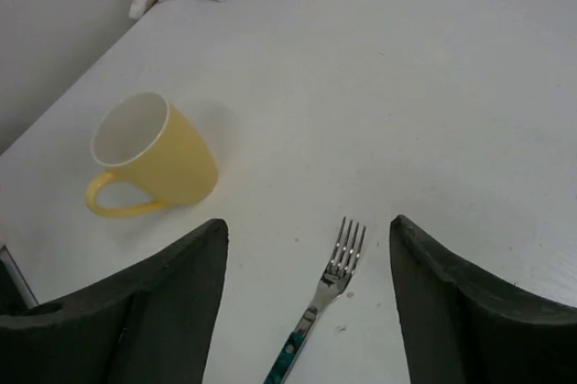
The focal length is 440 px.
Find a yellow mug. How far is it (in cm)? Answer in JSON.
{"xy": [148, 130], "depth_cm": 41.2}
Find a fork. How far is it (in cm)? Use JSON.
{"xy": [338, 272], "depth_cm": 35.4}
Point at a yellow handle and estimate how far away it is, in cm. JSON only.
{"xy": [106, 178], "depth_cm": 36.9}
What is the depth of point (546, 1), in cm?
41.4
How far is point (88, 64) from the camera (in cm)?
66.4
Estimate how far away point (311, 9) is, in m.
0.529
